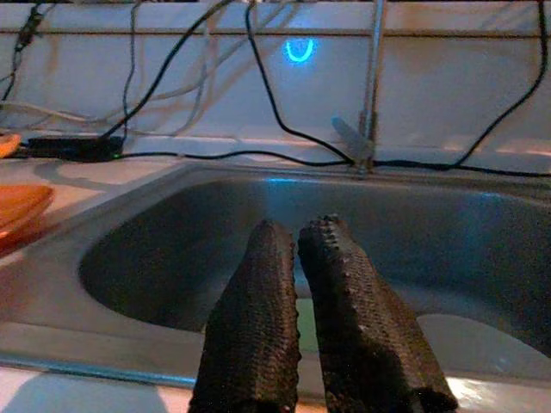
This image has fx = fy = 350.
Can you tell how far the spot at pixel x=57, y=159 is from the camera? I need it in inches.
About 21.2 in

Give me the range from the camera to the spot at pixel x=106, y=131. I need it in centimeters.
About 59.6 cm

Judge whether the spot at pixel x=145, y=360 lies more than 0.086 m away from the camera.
Yes

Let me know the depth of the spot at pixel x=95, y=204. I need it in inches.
About 13.4 in

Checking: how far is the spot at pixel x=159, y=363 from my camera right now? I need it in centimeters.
About 13.0 cm

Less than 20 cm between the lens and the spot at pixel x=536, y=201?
No

